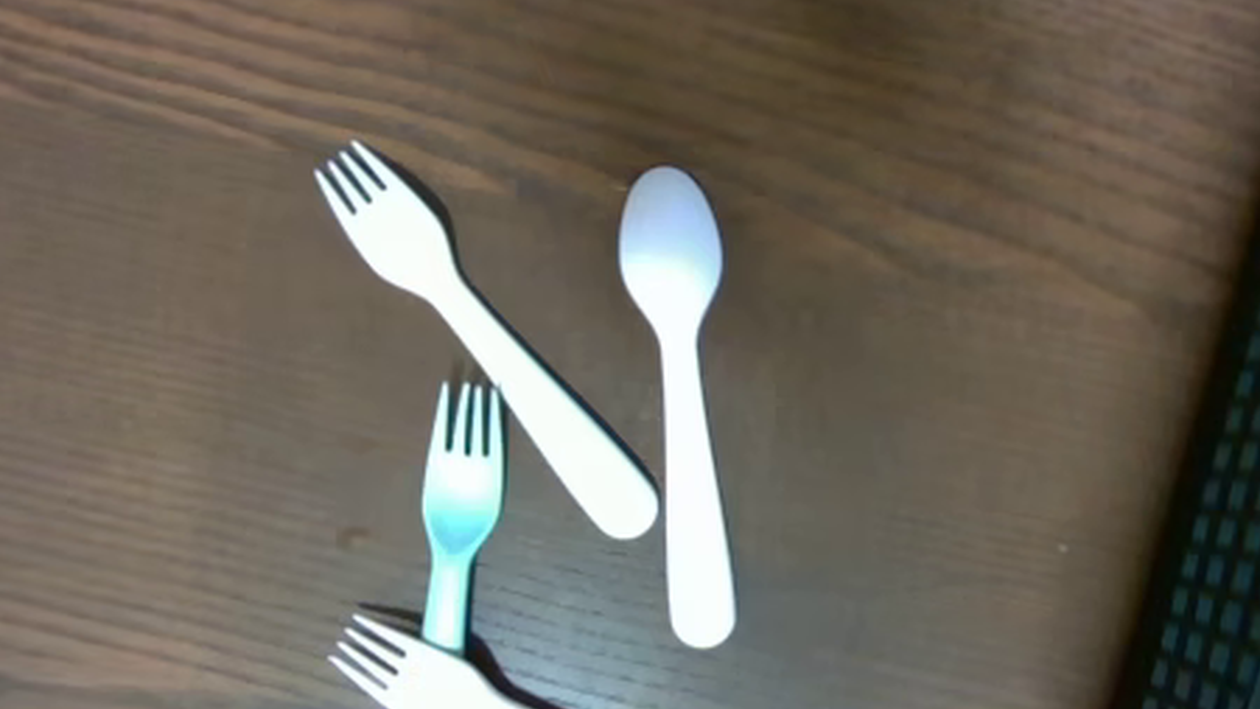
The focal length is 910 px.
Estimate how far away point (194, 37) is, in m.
0.298
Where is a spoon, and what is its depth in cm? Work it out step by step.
Position in the image: (673, 262)
Endpoints: (667, 169), (685, 639)
Apparent span = √((685 - 667)² + (639 - 169)²) = 470 px
Actual span ≈ 15.8 cm
Depth = focal length × actual span / apparent span = 910 × 15.8 / 470 = 30.6 cm
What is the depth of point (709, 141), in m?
0.306
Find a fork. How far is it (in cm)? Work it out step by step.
Position in the image: (393, 225)
Endpoints: (335, 158), (645, 531)
Apparent span = √((645 - 335)² + (531 - 158)²) = 485 px
Actual span ≈ 16.1 cm
Depth = focal length × actual span / apparent span = 910 × 16.1 / 485 = 30.2 cm
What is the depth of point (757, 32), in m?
0.305
